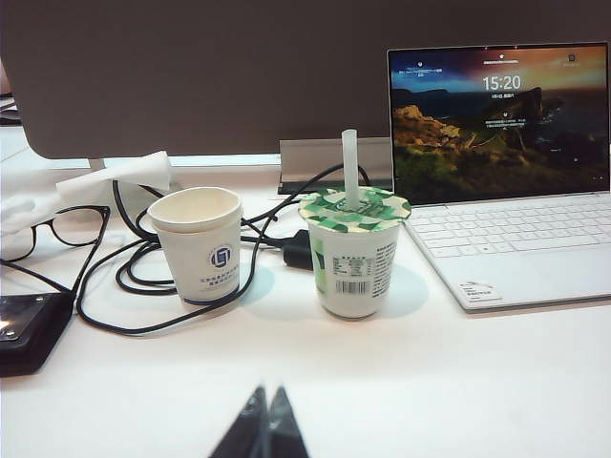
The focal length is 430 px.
Input: If a spotlight sweeping sideways lit the paper cup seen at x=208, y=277 first and then the laptop, which way was it moving, right or left? Answer in JSON.
Output: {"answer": "right"}
Input: Keeping the laptop visible while masking the paper cup, from which side of the image should a card slide in: right or left? Answer in JSON.
Output: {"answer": "left"}
Input: A rangefinder aimed at the laptop accidentally measured the paper cup instead. Is the resulting reading for the laptop too high or too low? Answer in JSON.
Output: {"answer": "too low"}
